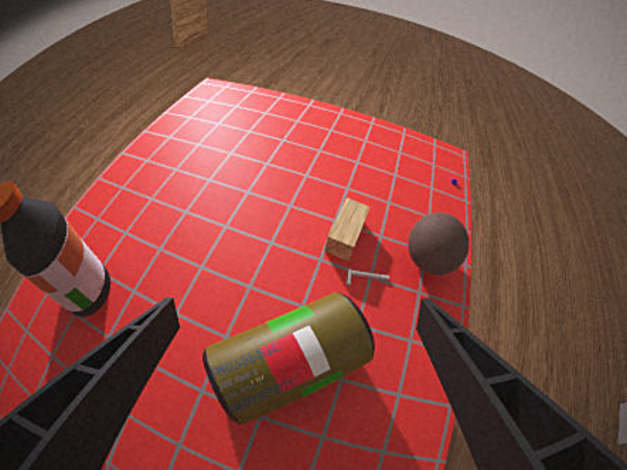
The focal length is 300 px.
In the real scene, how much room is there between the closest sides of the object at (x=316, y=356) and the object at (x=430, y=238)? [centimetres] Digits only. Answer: 9.5
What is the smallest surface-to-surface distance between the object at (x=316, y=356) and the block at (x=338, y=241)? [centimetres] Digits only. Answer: 5.9
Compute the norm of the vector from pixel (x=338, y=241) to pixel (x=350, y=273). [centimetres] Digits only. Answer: 3.6
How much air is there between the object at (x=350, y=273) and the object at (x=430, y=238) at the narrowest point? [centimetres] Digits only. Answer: 3.0
